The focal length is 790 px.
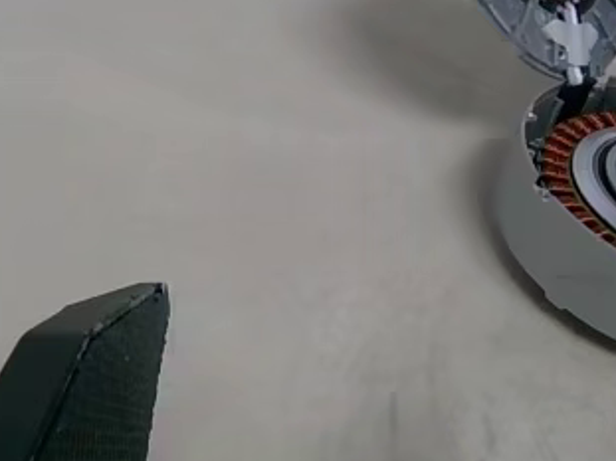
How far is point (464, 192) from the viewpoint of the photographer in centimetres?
18.5

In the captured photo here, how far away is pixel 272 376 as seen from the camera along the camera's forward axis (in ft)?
0.46

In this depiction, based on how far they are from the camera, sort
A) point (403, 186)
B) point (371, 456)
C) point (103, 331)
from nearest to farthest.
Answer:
1. point (103, 331)
2. point (371, 456)
3. point (403, 186)

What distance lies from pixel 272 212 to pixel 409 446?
0.201 ft

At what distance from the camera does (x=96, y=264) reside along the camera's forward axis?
0.498 ft

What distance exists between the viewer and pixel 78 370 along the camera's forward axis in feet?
0.24

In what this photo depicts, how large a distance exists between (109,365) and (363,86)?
145 millimetres

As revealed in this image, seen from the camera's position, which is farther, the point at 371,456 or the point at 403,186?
the point at 403,186

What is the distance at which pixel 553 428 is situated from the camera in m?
0.14

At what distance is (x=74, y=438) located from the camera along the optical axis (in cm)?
6.9

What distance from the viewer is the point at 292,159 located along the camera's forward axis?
185mm

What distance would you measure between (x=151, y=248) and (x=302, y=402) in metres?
0.04

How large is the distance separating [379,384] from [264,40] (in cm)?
11.4

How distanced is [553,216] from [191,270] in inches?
2.85

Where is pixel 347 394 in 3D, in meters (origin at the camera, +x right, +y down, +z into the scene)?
(0.007, 0.030, 0.141)

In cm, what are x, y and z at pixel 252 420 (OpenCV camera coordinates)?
(-0.9, 3.3, 13.3)

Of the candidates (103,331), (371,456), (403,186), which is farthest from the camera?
(403,186)

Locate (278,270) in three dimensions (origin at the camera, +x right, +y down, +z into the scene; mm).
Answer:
(-6, 8, 160)

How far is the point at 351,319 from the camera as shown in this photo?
6.06 inches

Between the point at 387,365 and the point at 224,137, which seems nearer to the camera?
the point at 387,365

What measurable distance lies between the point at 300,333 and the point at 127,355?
2.53 inches

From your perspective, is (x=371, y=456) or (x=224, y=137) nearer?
(x=371, y=456)

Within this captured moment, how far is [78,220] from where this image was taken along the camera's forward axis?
0.16m
